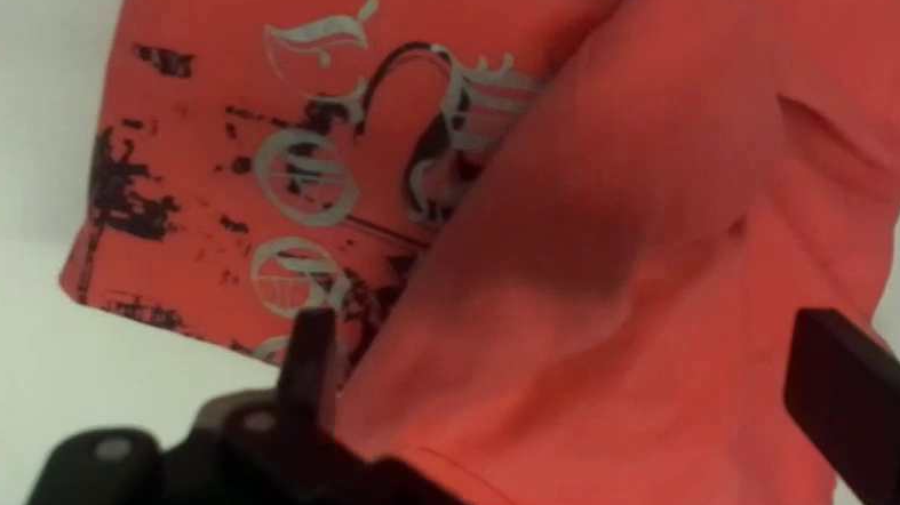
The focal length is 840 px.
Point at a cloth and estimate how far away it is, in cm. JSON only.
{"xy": [478, 19], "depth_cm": 18.9}
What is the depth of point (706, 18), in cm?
18.6
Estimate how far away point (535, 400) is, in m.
0.220
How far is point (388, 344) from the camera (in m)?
0.206
